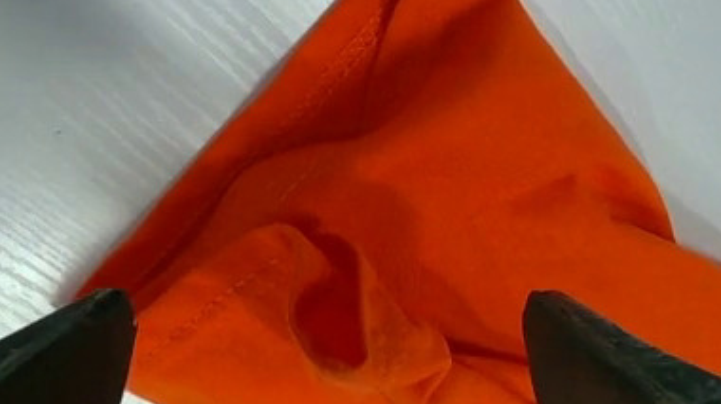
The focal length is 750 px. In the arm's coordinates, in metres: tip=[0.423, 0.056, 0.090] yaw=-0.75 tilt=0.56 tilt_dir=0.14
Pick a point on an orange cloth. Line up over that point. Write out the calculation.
Orange cloth: at (331, 279)
Going straight down, the gripper lands at: (245, 181)
Error right in the picture ≈ 0.013 m
Error up in the picture ≈ -0.017 m
Picture right, in the arm's axes = (cos(yaw), sin(yaw)) = (cos(-0.75), sin(-0.75)) = (0.732, -0.682)
Picture up, in the arm's axes = (-sin(yaw), cos(yaw)) = (0.682, 0.732)
Move = error right · picture right + error up · picture up = 0.013 · (0.732, -0.682) + (-0.017) · (0.682, 0.732) = (-0.002, -0.021) m
New position = tip + move = (0.423, 0.056) + (-0.002, -0.021) = (0.421, 0.035) m
Distance to move = √((-0.002)² + (-0.021)²) = 0.021 m
Already lined up (within 0.02 m)? 0.021 ≥ 0.02, so no
